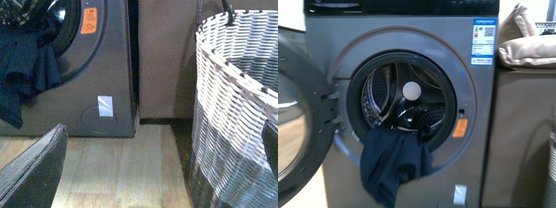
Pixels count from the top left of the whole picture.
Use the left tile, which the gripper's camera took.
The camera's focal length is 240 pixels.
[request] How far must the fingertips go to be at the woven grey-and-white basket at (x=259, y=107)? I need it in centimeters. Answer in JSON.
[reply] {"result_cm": 22.8}
